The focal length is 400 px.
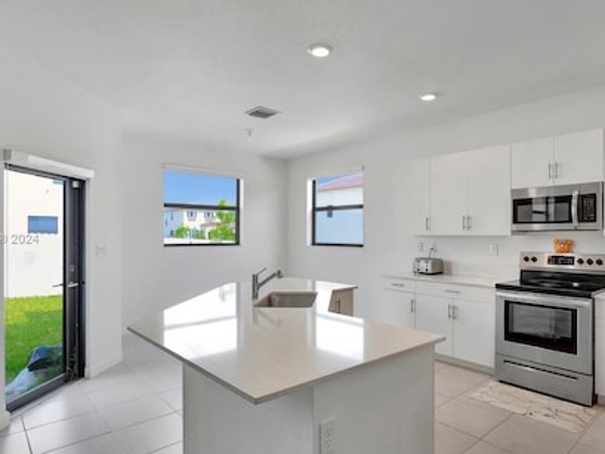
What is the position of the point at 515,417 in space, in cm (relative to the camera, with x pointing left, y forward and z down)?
(-159, 284, 142)

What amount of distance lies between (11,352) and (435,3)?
12.7ft

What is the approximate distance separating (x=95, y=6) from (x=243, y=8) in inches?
33.4

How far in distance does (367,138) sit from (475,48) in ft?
8.78

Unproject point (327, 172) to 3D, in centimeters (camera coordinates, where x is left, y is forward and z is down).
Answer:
(-40, 614, -83)

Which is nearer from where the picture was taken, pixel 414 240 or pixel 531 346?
pixel 531 346

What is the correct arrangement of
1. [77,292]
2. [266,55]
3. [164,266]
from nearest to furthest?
[266,55], [77,292], [164,266]

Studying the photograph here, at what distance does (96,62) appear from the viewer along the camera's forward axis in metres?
3.17

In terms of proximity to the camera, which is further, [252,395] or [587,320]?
[587,320]

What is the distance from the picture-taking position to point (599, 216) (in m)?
3.19

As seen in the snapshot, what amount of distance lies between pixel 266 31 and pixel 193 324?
6.17 feet

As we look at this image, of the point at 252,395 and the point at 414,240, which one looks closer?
the point at 252,395

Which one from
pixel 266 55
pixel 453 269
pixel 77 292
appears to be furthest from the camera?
pixel 453 269

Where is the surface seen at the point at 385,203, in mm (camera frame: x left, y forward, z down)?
(-1121, 5305, -312)

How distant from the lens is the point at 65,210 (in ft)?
12.2

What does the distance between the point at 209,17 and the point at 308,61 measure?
2.76 feet

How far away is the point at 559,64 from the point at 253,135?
3.44 m

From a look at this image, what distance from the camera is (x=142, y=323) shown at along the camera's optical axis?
2149mm

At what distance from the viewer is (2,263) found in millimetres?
2948

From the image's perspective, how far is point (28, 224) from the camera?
10.8 ft

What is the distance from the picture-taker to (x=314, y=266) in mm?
6406

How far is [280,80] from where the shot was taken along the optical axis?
11.2 ft

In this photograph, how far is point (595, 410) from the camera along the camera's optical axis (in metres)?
2.93
